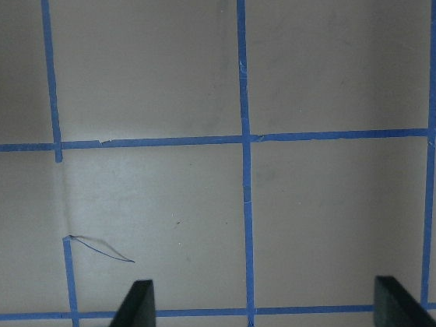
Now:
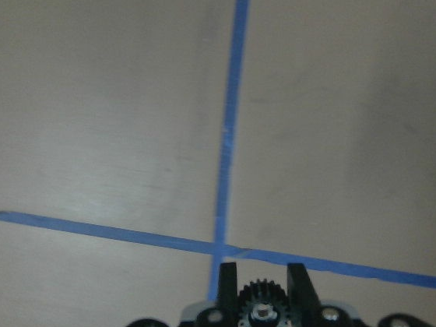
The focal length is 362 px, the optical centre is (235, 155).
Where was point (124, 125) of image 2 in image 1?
[178, 71]
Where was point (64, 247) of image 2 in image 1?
[150, 156]
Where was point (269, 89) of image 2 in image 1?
[261, 35]
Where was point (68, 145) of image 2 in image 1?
[144, 90]
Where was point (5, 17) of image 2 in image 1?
[95, 17]
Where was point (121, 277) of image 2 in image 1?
[188, 168]
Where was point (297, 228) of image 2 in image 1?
[291, 116]
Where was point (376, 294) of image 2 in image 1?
[344, 148]
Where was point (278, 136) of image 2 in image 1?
[271, 62]
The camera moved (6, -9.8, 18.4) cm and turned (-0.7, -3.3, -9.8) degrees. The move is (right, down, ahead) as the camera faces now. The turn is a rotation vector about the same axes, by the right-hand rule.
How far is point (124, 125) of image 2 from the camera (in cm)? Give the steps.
Match in image 1: (178, 71)
Lens distortion: small
Without the rotation = (178, 71) rotated by (0.7, 3.3, 9.8) degrees = (214, 60)
Parallax in x = 214 − 124 = 90 px
Pixels from centre = 214 − 235 = -21 px
Depth = (focal length × move right − pixels from centre × move ahead) ÷ parallax = (362 × 6 − (-21) × 18.4) ÷ 90 = (2172 − (-386.4)) ÷ 90 = 2558.4 ÷ 90 = 28.4 cm
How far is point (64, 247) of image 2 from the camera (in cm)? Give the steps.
Match in image 1: (150, 156)
Lens distortion: small
Without the rotation = (150, 156) rotated by (0.7, 3.3, 9.8) degrees = (173, 139)
Parallax in x = 173 − 64 = 109 px
Pixels from centre = 173 − 235 = -62 px
Depth = (focal length × move right − pixels from centre × move ahead) ÷ parallax = (362 × 6 − (-62) × 18.4) ÷ 109 = (2172 − (-1140.8)) ÷ 109 = 3312.8 ÷ 109 = 30.4 cm
